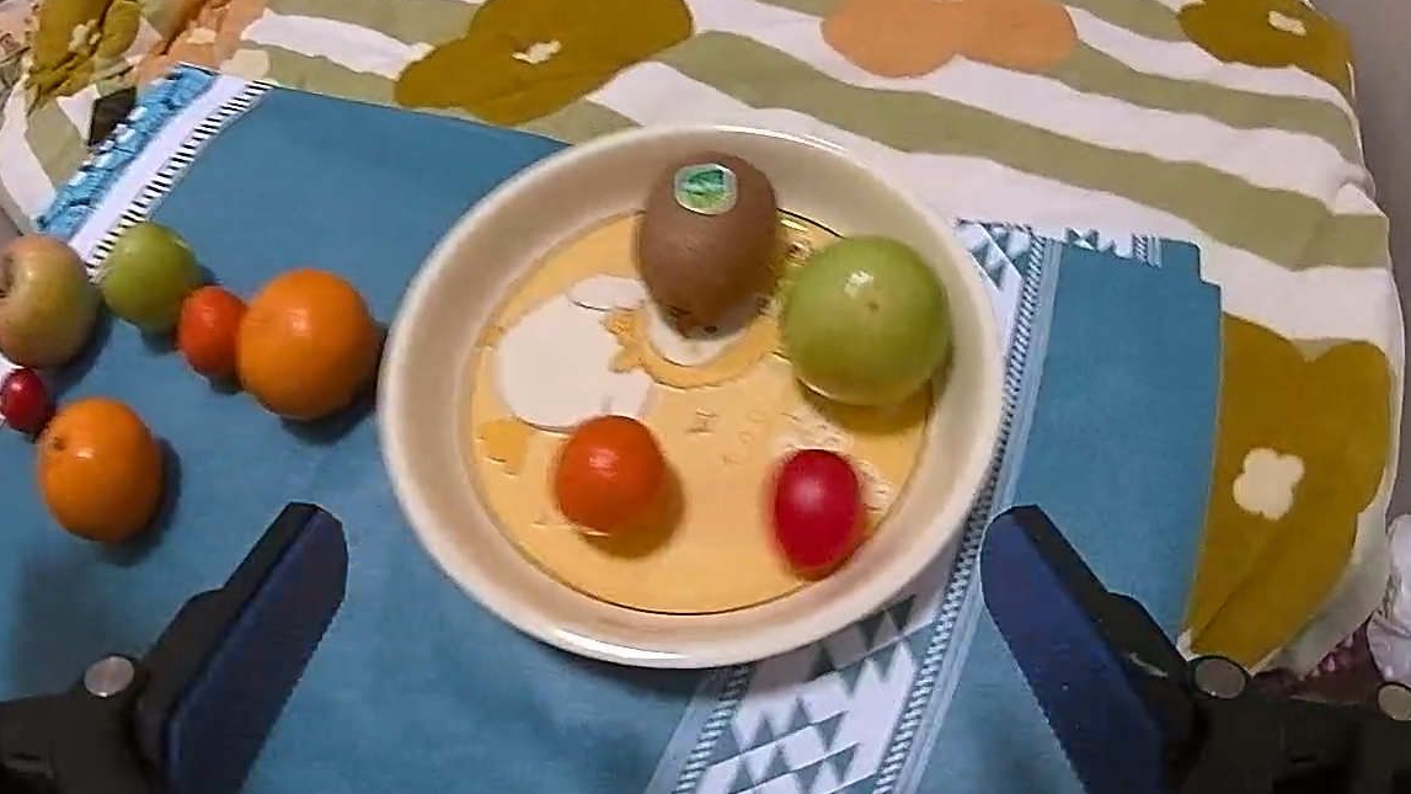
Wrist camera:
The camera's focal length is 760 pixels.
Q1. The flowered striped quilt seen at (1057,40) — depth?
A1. It's roughly 624 millimeters from the lens.

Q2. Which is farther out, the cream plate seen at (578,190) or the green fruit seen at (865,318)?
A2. The cream plate, by depth.

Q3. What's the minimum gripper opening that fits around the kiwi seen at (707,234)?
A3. About 49 millimeters, judging by the image.

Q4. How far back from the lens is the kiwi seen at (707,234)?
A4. It's 251 millimeters away.

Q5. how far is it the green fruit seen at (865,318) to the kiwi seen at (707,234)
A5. I get 64 millimeters.

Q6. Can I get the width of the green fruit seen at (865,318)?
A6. About 51 millimeters, judging by the image.

